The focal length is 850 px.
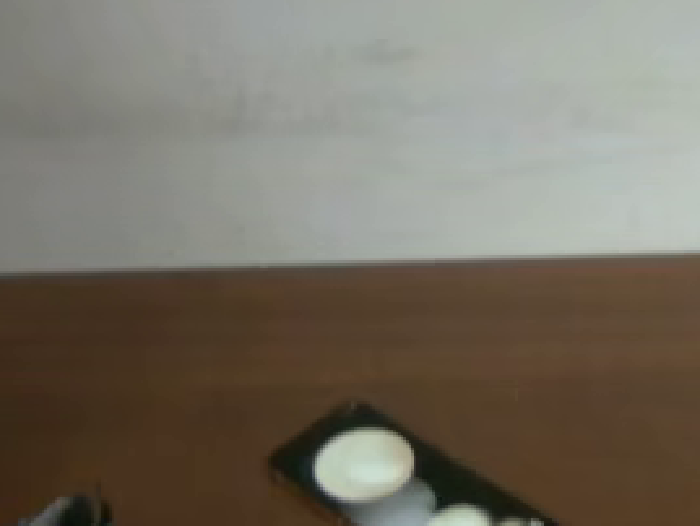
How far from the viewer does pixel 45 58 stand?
24.88 inches

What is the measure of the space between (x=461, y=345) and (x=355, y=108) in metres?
0.188

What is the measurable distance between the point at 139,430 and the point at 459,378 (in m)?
0.198

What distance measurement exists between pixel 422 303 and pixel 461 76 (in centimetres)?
16.8

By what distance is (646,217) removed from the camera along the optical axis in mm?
637

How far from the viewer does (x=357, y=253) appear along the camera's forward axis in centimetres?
68.6

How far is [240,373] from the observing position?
0.586 metres

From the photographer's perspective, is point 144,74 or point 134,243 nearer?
point 144,74

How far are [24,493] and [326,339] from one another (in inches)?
7.94

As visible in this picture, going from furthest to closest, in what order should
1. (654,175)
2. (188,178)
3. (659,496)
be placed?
(188,178)
(654,175)
(659,496)

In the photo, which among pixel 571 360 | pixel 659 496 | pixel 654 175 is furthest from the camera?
pixel 654 175

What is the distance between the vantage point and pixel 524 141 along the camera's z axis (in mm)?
619

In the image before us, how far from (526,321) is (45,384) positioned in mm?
323

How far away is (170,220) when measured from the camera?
688 mm

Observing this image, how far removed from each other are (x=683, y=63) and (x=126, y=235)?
0.441 meters

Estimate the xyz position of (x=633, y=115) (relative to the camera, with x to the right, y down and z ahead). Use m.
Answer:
(0.209, -0.109, 0.597)

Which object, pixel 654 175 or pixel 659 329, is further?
pixel 654 175

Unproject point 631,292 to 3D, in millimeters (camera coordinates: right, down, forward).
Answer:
(212, 23, 614)

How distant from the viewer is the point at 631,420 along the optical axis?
0.496 m

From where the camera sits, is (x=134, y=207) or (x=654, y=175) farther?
(x=134, y=207)

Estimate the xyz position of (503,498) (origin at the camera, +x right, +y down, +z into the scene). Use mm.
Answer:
(83, 127, 449)

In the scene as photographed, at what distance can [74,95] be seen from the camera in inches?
25.37

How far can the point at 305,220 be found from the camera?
0.674 metres
